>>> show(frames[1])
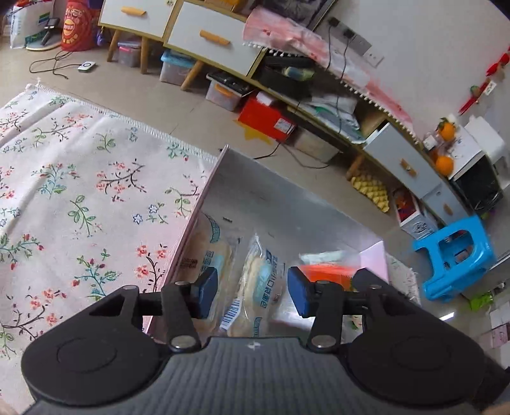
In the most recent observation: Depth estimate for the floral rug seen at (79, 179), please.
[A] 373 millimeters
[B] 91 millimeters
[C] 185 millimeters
[C]
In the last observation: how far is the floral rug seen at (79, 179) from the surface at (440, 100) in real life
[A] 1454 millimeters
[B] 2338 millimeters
[A]
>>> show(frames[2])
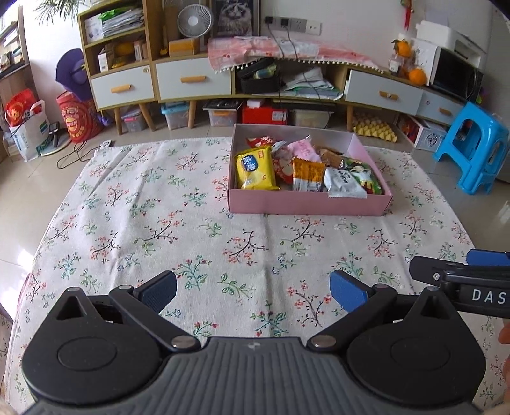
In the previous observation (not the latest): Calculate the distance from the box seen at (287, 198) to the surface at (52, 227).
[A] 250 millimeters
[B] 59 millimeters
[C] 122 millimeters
[A]
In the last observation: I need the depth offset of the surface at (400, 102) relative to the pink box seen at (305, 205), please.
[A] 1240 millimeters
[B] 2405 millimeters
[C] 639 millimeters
[C]
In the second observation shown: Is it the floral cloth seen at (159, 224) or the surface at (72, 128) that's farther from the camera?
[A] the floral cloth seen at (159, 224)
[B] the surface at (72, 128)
[B]
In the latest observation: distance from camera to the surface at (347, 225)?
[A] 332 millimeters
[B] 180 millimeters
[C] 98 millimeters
[A]
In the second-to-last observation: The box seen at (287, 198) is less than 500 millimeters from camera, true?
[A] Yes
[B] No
[A]
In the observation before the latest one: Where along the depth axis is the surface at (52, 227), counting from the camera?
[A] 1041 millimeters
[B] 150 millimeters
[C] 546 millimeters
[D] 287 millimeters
[B]
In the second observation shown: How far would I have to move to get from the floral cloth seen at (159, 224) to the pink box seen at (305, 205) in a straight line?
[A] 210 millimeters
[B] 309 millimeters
[A]
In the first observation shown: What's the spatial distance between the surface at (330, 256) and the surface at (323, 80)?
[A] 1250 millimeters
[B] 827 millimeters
[B]
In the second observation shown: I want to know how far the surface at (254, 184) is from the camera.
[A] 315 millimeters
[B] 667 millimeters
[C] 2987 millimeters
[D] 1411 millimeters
[A]
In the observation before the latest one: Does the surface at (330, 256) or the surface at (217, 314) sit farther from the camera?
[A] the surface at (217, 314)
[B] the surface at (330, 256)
[B]
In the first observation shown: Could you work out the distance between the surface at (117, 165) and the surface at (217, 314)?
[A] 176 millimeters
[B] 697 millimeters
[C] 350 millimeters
[A]
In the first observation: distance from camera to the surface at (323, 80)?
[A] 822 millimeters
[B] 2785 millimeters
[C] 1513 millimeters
[A]
